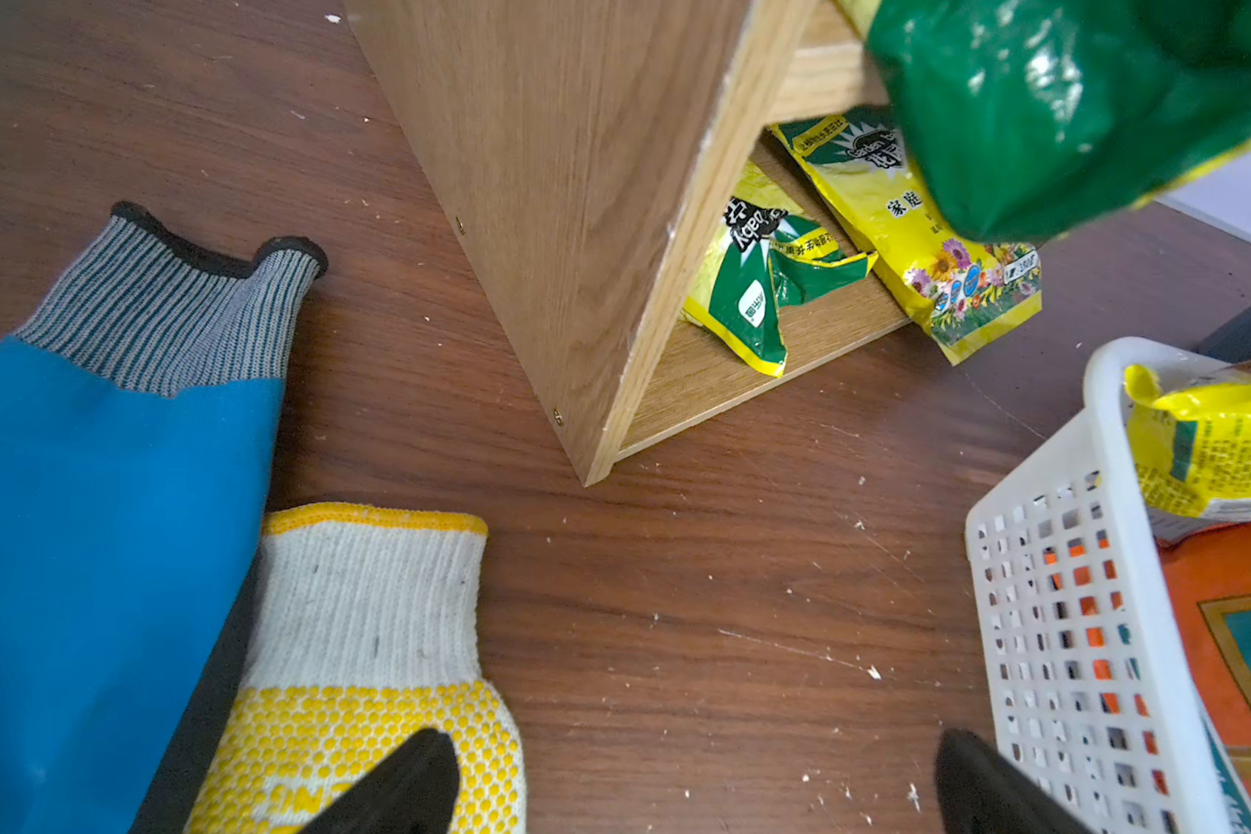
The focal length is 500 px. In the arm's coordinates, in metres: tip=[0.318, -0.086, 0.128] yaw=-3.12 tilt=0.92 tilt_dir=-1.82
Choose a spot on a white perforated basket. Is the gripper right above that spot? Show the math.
White perforated basket: at (1100, 728)
Going straight down, the gripper lands at: (591, 699)
Gap right in the image: about 0.169 m
Gap up in the image: about -0.009 m
Image right, in the arm's axes = (cos(yaw), sin(yaw)) = (cos(-3.12), sin(-3.12)) = (-1.000, -0.022)
Image up, in the arm's axes = (-sin(yaw), cos(yaw)) = (0.022, -1.000)
Move = gap right * image right + gap up * image up = 0.169 * (-1.000, -0.022) + (-0.009) * (0.022, -1.000) = (-0.169, 0.005) m
Goal = tip + move = (0.318, -0.086) + (-0.169, 0.005) = (0.149, -0.081) m
Distance to move = sqrt((-0.169)^2 + 0.005^2) = 0.169 m
Lined up (within 0.02 m)? 0.169 >= 0.02, so no
